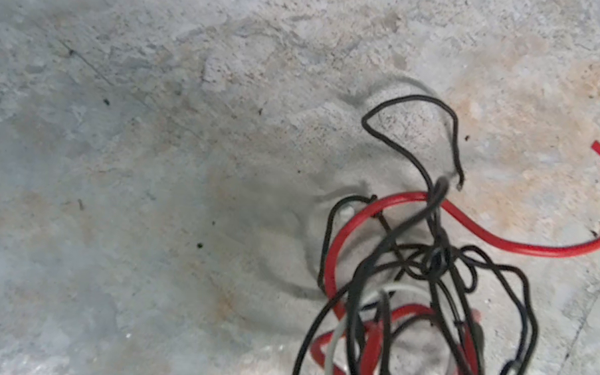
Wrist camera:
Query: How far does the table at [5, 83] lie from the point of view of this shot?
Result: 12.9cm
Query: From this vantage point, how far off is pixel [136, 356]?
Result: 14.0cm
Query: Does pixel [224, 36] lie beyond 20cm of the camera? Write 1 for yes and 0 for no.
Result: 0
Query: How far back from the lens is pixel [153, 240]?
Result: 13.9cm
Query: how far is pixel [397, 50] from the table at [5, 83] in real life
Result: 11.5cm
